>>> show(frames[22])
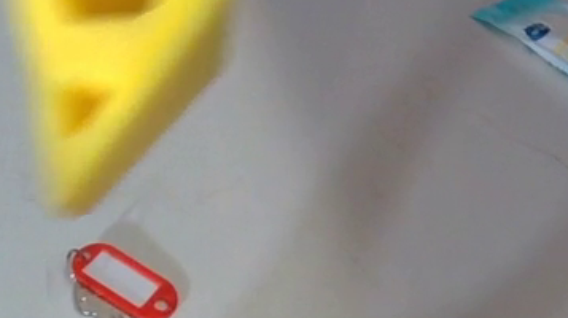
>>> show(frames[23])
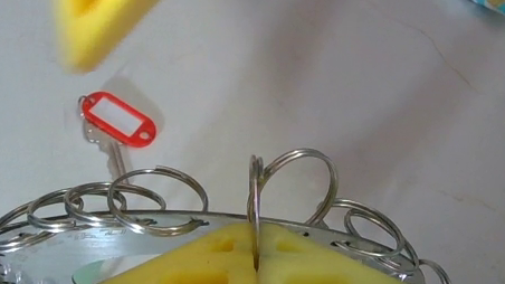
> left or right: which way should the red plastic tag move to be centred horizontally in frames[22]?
right
